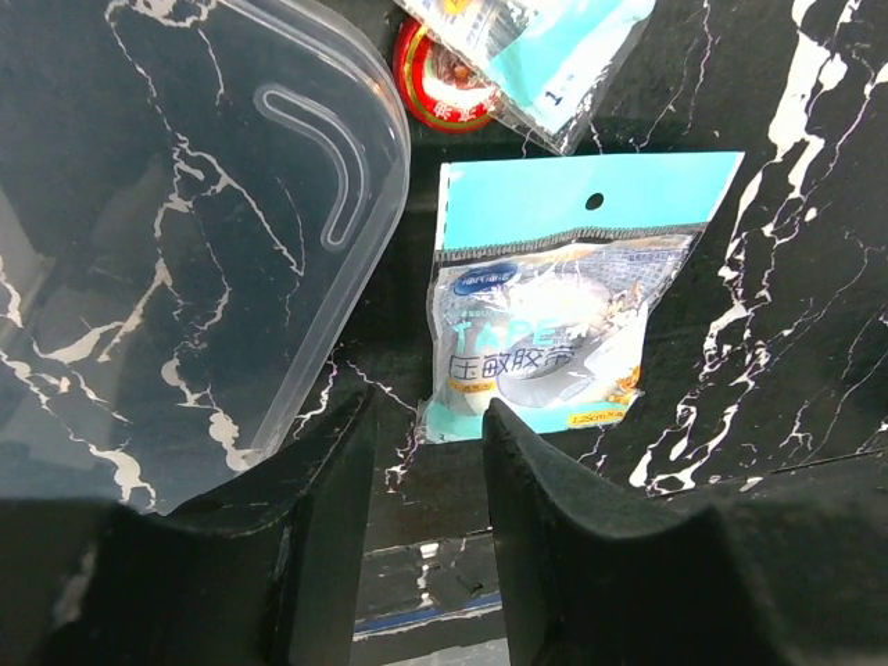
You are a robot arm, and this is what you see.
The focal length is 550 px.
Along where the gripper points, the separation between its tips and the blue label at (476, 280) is 1.3cm.
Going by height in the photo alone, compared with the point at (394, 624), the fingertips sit higher.
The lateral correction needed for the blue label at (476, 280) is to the right.
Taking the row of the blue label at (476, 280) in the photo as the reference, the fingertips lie below it.
